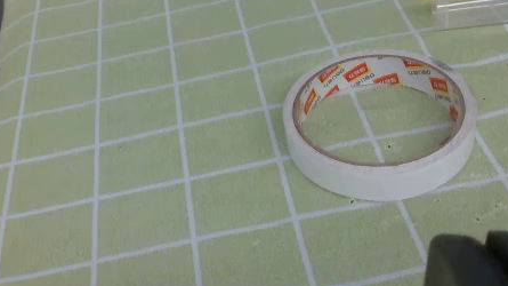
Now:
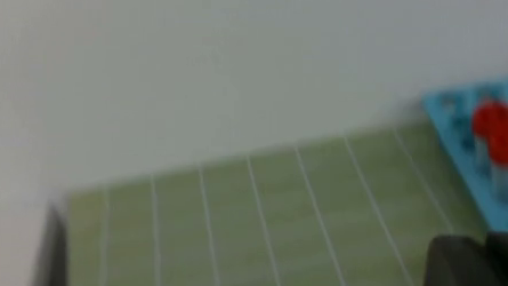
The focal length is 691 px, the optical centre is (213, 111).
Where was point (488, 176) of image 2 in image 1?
out of view
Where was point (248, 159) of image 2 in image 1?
out of view
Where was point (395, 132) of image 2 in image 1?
out of view
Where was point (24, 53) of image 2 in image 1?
out of view
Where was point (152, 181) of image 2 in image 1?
out of view
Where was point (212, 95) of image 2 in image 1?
out of view
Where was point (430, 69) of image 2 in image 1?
out of view
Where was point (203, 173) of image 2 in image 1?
out of view
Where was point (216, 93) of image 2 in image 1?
out of view
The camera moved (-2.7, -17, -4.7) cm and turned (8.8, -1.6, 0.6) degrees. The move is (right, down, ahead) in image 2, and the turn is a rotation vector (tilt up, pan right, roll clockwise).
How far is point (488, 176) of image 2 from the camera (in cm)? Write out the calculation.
In image 1: out of view, so can't triangulate
Depth: about 58.1 cm
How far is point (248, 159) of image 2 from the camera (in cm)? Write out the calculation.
In image 1: out of view, so can't triangulate
Depth: about 76.6 cm
